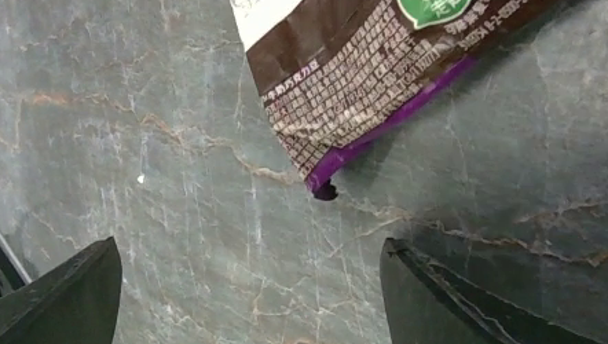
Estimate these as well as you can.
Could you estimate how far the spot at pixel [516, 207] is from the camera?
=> About 13 centimetres
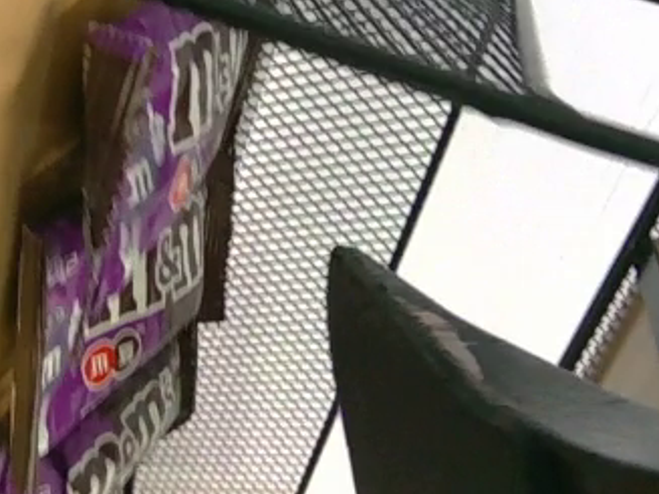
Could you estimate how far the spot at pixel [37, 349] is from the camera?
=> About 18 centimetres
